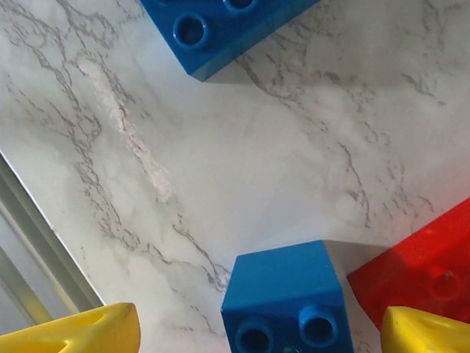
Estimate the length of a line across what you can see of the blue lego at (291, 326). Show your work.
Actual size ≈ 3.1 cm
Opposite edges: (228, 338), (346, 316)
Size in the image = √((346 - 228)² + (338 - 316)²) = 120 px
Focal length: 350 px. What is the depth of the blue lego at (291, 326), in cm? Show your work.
Distance from the camera = focal length · actual size / size in the image = 350 · 3.1 / 120 = 9.0 cm
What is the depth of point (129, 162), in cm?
12.2
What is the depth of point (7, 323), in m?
0.136
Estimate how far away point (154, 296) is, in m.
0.131
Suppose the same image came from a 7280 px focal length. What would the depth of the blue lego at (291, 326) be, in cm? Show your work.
Distance from the camera = focal length · actual size / size in the image = 7280 · 3.1 / 120 = 188.1 cm
